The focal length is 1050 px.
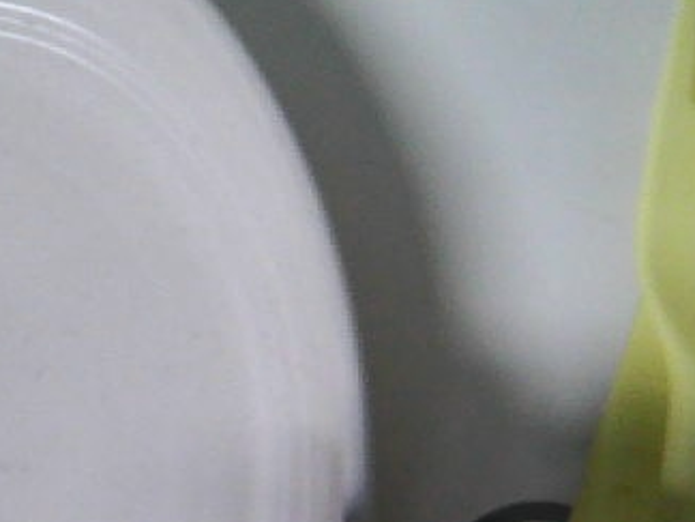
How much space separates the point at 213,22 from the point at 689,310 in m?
0.090

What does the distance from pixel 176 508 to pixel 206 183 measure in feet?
0.172

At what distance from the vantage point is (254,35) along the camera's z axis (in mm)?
173

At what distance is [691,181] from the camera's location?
13.5 cm

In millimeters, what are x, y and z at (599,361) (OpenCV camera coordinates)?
(34, 14, 144)

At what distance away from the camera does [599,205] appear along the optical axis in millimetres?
147

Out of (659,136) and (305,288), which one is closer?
(659,136)

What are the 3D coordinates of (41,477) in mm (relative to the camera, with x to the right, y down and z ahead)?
(-52, 37, 176)

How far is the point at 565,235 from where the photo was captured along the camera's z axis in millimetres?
149

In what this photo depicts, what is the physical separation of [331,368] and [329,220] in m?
0.023

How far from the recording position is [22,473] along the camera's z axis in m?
0.178

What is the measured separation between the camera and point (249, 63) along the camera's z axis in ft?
0.567

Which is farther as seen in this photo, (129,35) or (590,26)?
(129,35)

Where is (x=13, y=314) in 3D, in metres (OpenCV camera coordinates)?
(-0.058, 0.009, 0.184)

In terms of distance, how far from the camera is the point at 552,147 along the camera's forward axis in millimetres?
152

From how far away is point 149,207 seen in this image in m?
0.176

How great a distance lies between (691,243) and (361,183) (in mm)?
51

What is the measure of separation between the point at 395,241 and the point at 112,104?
58 millimetres

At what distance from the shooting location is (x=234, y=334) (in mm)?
167

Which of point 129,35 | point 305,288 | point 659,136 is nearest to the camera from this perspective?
point 659,136

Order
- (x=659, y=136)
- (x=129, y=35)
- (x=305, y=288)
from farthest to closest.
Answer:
(x=129, y=35) > (x=305, y=288) > (x=659, y=136)

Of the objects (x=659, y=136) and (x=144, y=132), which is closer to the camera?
(x=659, y=136)

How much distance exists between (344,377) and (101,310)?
0.151 ft
